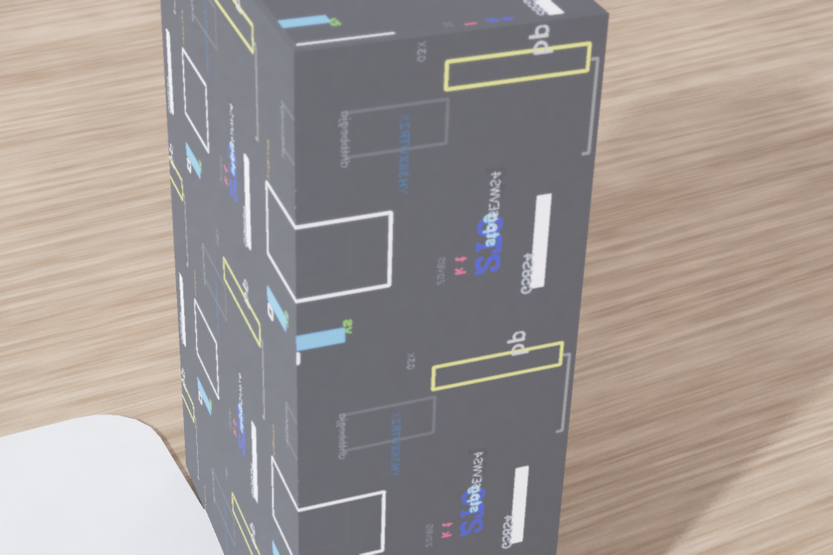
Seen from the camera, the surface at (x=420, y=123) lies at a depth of 27.6 cm.
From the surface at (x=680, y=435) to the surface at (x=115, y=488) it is 15.1 cm.
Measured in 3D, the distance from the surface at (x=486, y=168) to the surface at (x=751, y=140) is 33.2 cm.
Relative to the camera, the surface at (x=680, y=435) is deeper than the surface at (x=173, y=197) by 6.5 cm.
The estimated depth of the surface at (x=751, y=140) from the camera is 59.7 cm.
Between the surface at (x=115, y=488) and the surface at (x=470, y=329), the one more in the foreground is the surface at (x=470, y=329).
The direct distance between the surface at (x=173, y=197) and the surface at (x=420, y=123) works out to 11.6 cm.
